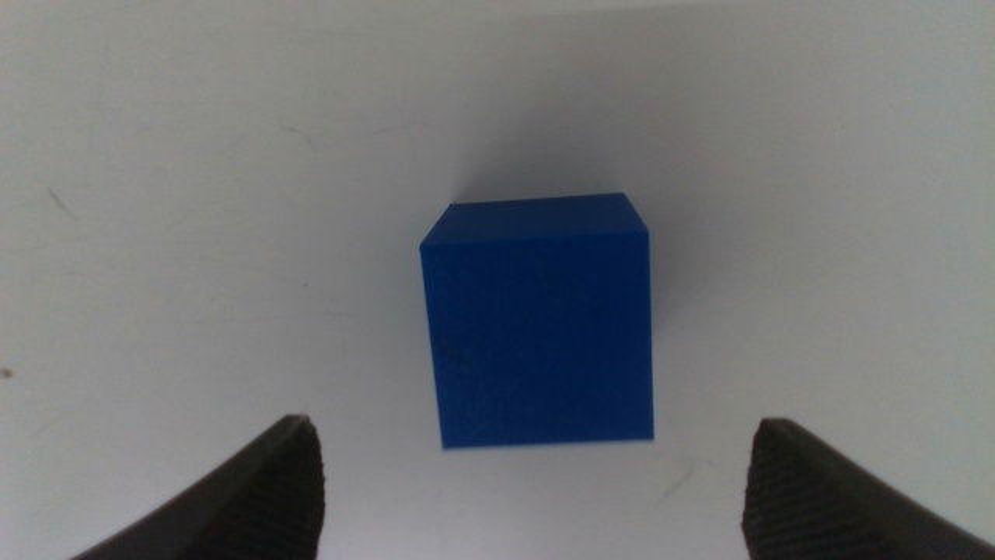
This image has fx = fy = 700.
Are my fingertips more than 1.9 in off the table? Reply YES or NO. YES
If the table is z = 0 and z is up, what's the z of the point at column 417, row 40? 0.0 in
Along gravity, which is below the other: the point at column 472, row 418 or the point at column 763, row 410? The point at column 763, row 410
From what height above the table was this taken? 7.6 in
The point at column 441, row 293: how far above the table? 1.9 in
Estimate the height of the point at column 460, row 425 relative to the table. 1.9 in
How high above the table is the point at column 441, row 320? 1.9 in
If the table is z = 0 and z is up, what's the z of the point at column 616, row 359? 1.9 in
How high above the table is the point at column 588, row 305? 1.9 in
